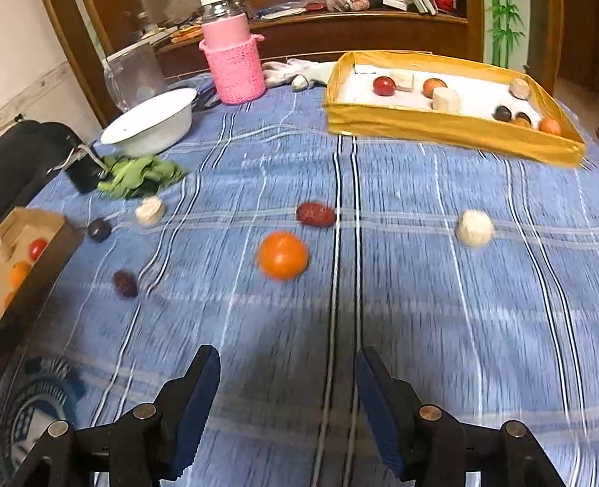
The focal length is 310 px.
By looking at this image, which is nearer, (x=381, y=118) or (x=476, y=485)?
(x=476, y=485)

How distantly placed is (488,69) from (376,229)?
1.312 feet

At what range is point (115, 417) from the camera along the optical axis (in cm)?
14.9

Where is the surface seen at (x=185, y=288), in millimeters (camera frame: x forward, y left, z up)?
(214, 84, -32)

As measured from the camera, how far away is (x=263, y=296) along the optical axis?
20.0cm

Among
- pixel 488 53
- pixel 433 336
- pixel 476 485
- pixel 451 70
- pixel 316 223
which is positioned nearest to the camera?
pixel 476 485

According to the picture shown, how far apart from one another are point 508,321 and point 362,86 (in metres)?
0.373

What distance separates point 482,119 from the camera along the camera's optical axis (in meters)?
0.250

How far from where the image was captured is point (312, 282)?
0.201 meters

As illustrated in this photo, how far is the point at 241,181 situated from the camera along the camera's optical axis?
28.8 cm

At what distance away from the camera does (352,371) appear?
0.515 feet

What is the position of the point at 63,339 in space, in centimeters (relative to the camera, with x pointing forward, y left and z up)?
(19.7, 20.3, -7.7)

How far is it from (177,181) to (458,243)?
10.61 inches

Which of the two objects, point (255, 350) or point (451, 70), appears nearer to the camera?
point (255, 350)

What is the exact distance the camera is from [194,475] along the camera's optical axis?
12.3 centimetres

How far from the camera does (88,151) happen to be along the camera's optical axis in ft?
1.081

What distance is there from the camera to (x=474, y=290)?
0.177m

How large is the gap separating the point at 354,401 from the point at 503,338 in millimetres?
100

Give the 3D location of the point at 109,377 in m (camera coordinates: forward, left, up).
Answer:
(0.170, 0.133, -0.091)

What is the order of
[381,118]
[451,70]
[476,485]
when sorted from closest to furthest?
[476,485]
[381,118]
[451,70]

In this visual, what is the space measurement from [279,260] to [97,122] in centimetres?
160.7

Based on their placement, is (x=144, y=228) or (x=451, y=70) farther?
(x=451, y=70)

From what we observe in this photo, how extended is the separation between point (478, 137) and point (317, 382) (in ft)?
0.907
